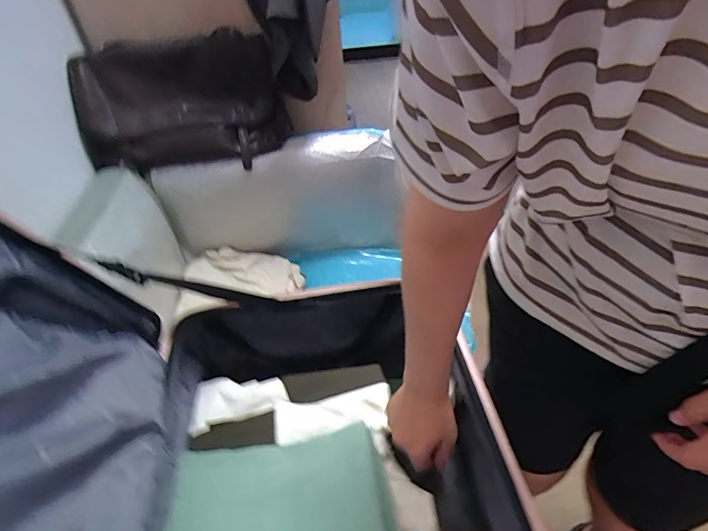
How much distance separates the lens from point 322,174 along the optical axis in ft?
2.854

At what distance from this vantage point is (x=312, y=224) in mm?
945

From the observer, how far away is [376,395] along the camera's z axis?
1.997 feet

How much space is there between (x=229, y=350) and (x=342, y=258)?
397 mm

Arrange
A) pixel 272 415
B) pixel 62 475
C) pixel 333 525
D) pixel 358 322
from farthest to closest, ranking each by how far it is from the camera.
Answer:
pixel 358 322 > pixel 272 415 > pixel 333 525 > pixel 62 475

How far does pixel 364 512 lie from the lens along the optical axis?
484 millimetres

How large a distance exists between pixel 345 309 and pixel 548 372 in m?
0.309

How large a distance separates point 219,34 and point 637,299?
0.810m

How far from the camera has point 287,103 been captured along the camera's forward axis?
85.2cm

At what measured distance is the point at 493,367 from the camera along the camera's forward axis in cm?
60.1

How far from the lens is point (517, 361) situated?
593 millimetres

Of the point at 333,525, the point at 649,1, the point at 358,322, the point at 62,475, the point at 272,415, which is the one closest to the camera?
the point at 649,1

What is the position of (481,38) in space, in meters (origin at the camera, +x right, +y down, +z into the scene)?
(0.054, -0.097, 0.174)

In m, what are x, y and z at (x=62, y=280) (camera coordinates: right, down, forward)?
(-0.359, 0.019, 0.503)

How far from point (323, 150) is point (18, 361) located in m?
0.624

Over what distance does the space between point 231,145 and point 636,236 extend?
80.7 centimetres

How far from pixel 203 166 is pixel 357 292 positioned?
1.429ft

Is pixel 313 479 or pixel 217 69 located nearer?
pixel 313 479

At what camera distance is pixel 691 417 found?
13.79 inches

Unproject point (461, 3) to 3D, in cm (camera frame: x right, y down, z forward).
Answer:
(4.4, -10.6, 16.5)

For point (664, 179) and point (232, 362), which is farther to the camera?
point (232, 362)

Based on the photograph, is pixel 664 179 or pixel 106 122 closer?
pixel 664 179

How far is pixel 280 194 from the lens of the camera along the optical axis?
886 millimetres
